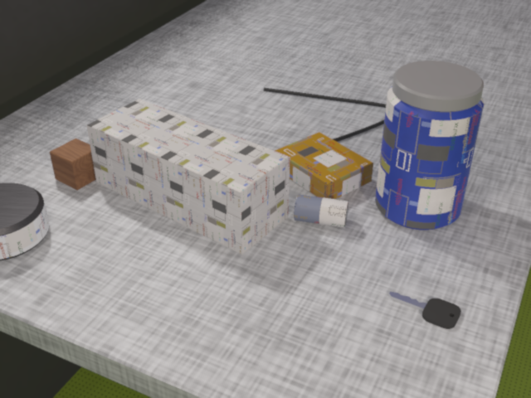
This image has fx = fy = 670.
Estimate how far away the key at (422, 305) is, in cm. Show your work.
True span ≈ 6.0 cm
Endpoints: (389, 293), (458, 319)
Span in pixels = √((458 − 389)² + (319 − 293)²) = 74 px
Depth = focal length × true span ÷ span in pixels = 670 × 6.0 ÷ 74 = 54.3 cm
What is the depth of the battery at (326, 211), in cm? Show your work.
True span ≈ 5.0 cm
Endpoints: (295, 207), (346, 214)
Span in pixels = √((346 − 295)² + (214 − 207)²) = 51 px
Depth = focal length × true span ÷ span in pixels = 670 × 5.0 ÷ 51 = 65.7 cm
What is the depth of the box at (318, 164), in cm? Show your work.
True span ≈ 9.2 cm
Endpoints: (286, 145), (358, 187)
Span in pixels = √((358 − 286)² + (187 − 145)²) = 83 px
Depth = focal length × true span ÷ span in pixels = 670 × 9.2 ÷ 83 = 74.3 cm
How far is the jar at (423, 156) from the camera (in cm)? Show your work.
True span ≈ 15.9 cm
Endpoints: (409, 228), (443, 61)
Span in pixels = √((443 − 409)² + (228 − 61)²) = 170 px
Depth = focal length × true span ÷ span in pixels = 670 × 15.9 ÷ 170 = 62.7 cm
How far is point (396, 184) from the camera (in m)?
0.624
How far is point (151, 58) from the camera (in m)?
0.983
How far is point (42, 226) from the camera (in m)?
0.624
